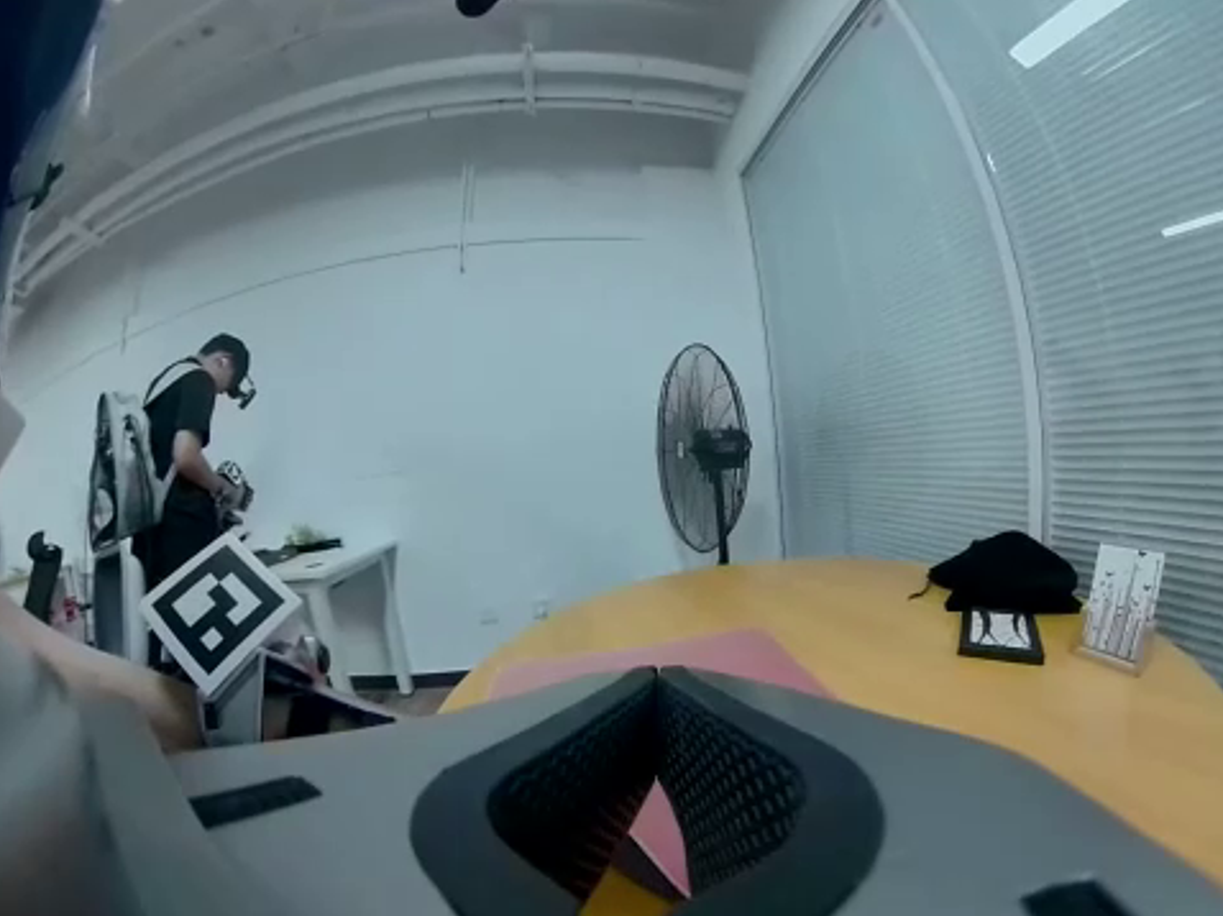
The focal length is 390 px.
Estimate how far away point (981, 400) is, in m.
0.702
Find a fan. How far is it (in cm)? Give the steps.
Location: (704, 449)
Edges: (704, 346), (704, 551)
Span in pixels = 551 - 346 = 205 px
Real span ≈ 76.9 cm
Distance from the camera = focal length × real span / span in pixels = 390 × 76.9 / 205 = 146.3 cm
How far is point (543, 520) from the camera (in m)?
1.623
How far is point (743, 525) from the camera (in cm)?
162.4
